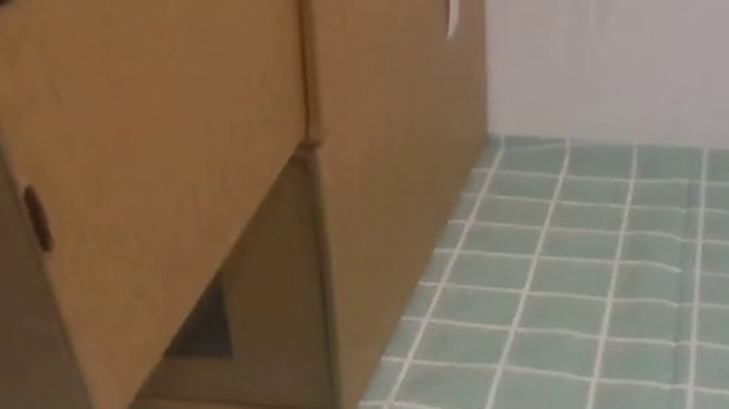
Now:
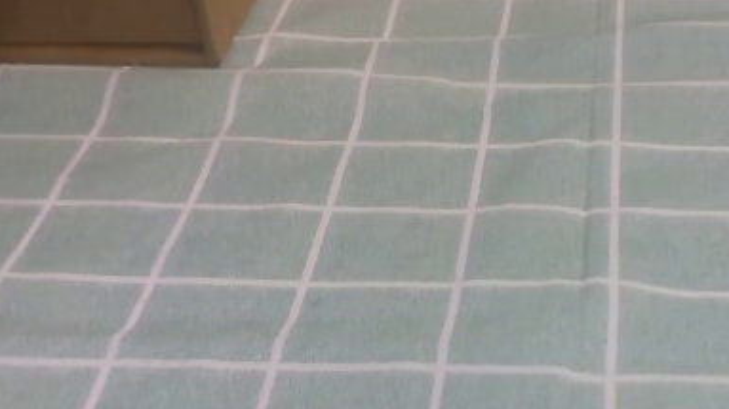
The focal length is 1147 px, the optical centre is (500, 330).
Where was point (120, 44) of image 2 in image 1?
[265, 406]
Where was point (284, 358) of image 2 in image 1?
out of view
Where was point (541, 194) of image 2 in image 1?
out of view
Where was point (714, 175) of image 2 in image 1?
out of view
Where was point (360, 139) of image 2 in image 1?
out of view
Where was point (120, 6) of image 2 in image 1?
[270, 379]
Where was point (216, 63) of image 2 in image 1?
out of view
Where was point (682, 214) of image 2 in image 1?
out of view
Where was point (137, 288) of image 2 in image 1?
out of view
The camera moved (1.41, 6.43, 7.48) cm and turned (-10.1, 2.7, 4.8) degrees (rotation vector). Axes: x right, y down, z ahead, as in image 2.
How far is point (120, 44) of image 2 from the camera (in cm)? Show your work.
Match in image 1: (265, 406)
Lens distortion: small
Corrected for the turn = (265, 406) rotated by (10.1, -2.7, -4.8) degrees = (206, 225)
Disparity in y = 225 - 44 = 181 px
Pixels from centre = 225 - 330 = -105 px
Depth = (focal length * move down - pixels from centre * move ahead) / disparity = (1147 * 6.43 - (-105) * 7.48) / 181 = (7375.21 - (-785.4)) / 181 = 8160.61 / 181 = 45.1 cm
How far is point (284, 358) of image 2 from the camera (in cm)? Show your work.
Match in image 1: out of view, so can't triangulate
Depth by eye: about 33.1 cm
